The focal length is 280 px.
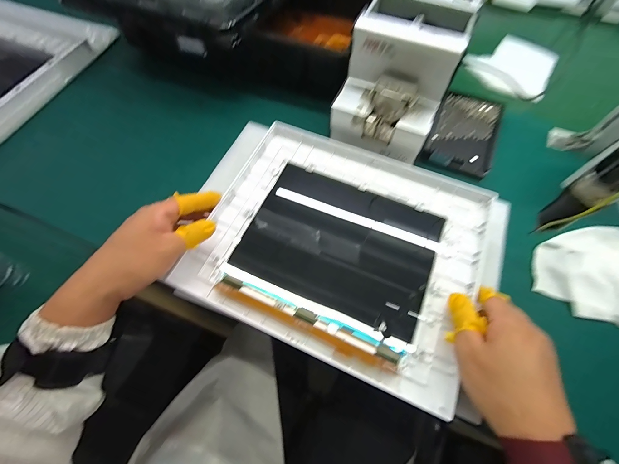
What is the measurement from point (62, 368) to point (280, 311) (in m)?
0.197

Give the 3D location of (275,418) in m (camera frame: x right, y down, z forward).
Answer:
(-0.052, 0.286, 0.430)

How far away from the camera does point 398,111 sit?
329 mm

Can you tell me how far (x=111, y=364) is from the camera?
0.929 feet

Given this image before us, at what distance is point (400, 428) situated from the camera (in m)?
0.438

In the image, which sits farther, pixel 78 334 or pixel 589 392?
pixel 589 392

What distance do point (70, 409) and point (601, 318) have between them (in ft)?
1.766

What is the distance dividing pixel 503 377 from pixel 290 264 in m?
1.070

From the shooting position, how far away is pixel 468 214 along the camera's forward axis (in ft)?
1.117

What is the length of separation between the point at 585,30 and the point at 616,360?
65.7cm

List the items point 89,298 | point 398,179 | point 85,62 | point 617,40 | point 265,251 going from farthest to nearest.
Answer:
1. point 265,251
2. point 617,40
3. point 85,62
4. point 398,179
5. point 89,298

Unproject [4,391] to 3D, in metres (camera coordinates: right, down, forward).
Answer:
(-0.242, 0.127, 0.222)

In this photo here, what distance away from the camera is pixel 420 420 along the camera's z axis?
0.449 metres

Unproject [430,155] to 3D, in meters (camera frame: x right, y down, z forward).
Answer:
(0.172, -0.109, 0.397)

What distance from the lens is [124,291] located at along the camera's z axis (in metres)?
0.256

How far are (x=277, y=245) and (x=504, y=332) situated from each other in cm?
106.8

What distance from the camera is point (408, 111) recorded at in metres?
0.339

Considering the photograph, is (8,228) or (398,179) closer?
(398,179)

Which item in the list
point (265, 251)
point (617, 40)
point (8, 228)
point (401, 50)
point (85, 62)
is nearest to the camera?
point (401, 50)

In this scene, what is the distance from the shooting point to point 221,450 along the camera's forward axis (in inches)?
15.09

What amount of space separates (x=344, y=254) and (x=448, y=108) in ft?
2.166

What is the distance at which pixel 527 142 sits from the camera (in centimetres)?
43.6

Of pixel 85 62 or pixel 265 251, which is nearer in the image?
pixel 85 62
